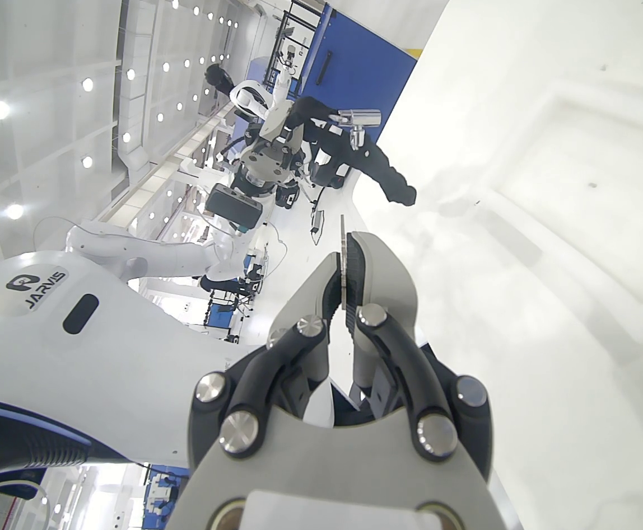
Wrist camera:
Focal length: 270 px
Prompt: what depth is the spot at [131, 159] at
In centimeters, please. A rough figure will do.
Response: Maybe 493 cm.

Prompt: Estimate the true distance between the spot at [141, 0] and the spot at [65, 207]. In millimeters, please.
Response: Roughly 3350 mm in a straight line.

